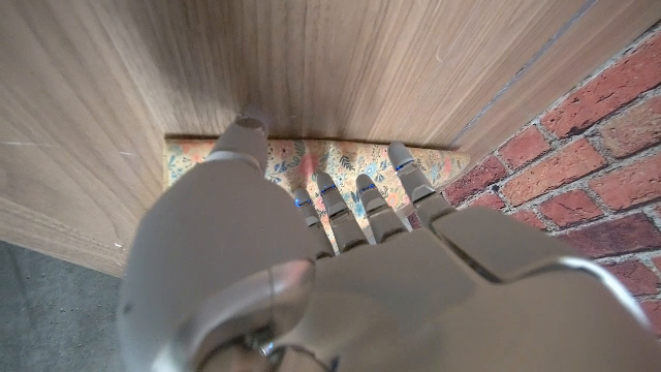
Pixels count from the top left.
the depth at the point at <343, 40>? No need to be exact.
Approximately 5in.

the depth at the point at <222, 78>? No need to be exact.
Approximately 5in.

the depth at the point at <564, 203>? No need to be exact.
Approximately 19in.

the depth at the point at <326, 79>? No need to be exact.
Approximately 6in.

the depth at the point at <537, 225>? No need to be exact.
Approximately 21in.

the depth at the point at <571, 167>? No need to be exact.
Approximately 18in.

